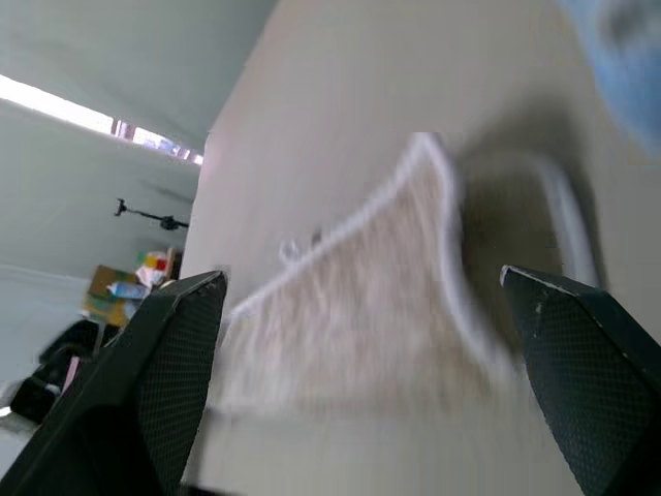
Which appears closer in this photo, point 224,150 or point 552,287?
point 552,287

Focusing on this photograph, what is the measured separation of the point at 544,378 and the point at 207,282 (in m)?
0.075

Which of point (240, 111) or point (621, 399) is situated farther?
point (240, 111)

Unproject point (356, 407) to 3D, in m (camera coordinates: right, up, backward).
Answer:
(0.018, -0.092, -0.232)

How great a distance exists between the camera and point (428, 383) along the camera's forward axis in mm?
188

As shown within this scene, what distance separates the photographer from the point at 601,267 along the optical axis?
0.447 feet

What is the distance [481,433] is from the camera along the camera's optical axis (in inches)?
6.30

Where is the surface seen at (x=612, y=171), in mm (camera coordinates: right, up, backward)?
(101, 27, -140)

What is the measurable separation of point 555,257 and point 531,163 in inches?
1.72

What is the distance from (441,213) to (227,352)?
324mm

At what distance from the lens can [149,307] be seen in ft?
0.236

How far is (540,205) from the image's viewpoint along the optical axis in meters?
0.161

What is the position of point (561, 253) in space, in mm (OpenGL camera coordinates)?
(87, -2, -148)

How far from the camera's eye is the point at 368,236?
262 mm

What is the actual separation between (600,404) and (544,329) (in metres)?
0.020

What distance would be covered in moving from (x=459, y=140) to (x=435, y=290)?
0.260 ft

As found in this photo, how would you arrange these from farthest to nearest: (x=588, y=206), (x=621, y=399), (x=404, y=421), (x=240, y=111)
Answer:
(x=240, y=111)
(x=404, y=421)
(x=588, y=206)
(x=621, y=399)

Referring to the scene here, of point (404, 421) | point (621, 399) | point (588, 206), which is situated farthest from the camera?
point (404, 421)

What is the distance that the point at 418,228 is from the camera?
0.219m

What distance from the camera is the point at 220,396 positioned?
43.9 centimetres

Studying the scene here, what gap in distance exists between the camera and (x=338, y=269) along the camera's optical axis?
28.6cm

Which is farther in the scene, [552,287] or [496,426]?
[496,426]

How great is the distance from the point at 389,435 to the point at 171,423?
0.164 meters
